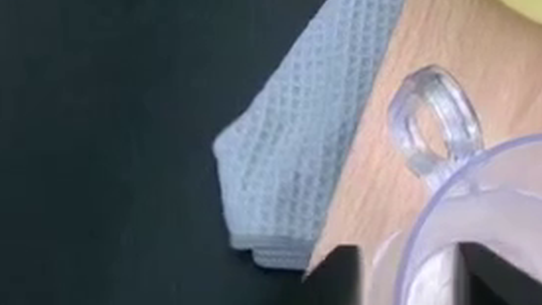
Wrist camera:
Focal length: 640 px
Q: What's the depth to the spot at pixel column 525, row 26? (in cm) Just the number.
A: 21.4
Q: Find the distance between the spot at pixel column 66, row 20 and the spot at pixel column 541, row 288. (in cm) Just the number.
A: 33.7
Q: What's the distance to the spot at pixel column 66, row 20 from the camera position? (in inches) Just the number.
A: 14.6
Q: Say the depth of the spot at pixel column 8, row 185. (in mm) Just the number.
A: 346
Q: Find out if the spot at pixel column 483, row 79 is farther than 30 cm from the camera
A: No.
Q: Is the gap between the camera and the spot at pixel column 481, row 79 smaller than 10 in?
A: Yes.
